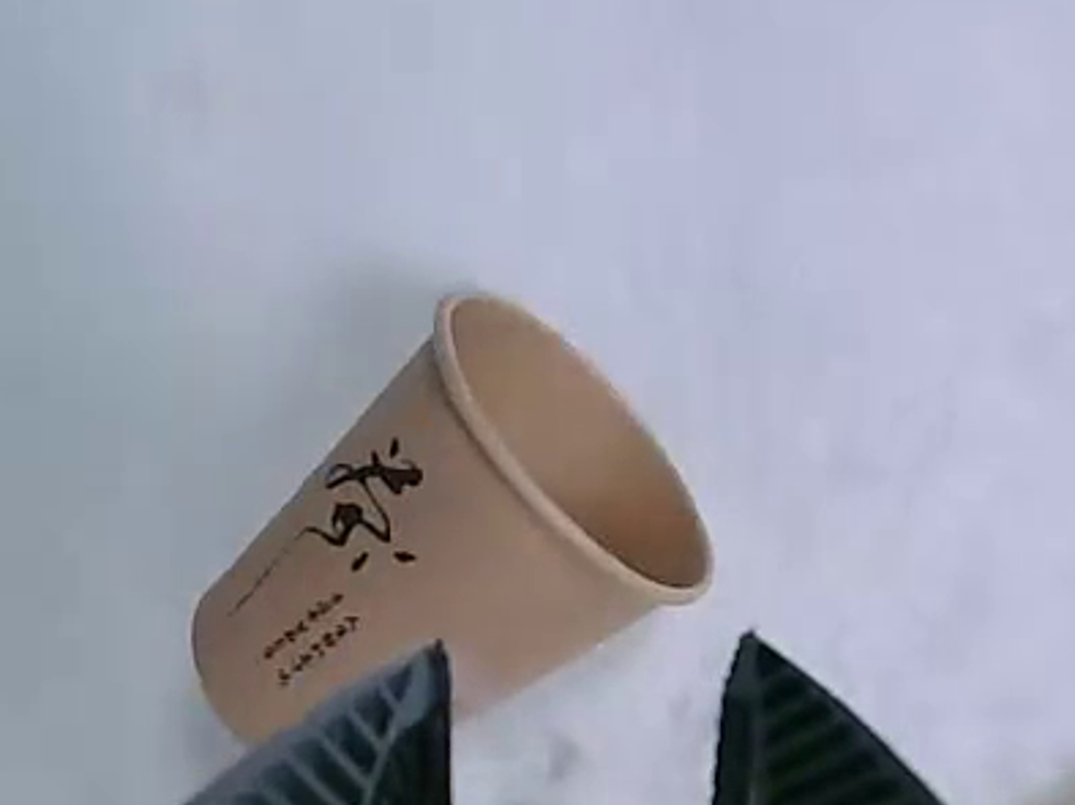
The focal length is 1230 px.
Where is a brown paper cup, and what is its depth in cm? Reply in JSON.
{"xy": [500, 511], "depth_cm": 20.4}
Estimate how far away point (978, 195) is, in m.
0.249
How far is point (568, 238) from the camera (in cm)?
27.2
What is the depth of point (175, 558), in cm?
29.8
